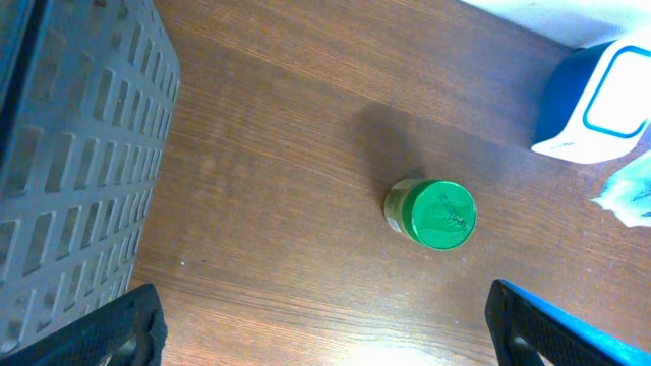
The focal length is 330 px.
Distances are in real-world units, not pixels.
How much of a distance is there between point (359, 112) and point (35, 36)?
30.5cm

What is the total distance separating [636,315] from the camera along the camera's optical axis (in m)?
0.444

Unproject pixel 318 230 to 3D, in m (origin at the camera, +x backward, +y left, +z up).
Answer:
(-0.378, 0.009, -0.053)

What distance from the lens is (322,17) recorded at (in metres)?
0.374

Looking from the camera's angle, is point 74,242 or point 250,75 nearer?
point 74,242

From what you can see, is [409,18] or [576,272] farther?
[576,272]

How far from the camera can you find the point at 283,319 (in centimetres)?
37.4

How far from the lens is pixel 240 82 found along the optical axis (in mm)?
362

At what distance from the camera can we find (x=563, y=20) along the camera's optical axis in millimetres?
381

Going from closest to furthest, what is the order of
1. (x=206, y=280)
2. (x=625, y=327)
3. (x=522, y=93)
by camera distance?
(x=206, y=280) < (x=522, y=93) < (x=625, y=327)

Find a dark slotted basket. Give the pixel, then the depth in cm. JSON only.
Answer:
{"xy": [71, 153], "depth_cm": 15.6}

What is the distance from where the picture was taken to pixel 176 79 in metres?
0.333

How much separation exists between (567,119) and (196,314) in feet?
1.502

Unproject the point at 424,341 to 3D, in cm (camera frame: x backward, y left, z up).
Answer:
(-40.0, -11.9, -19.2)

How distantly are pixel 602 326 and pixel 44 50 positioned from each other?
0.618 meters

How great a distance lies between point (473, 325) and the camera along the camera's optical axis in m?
0.410

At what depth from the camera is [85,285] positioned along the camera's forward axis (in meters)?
0.211

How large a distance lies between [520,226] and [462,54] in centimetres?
22.7
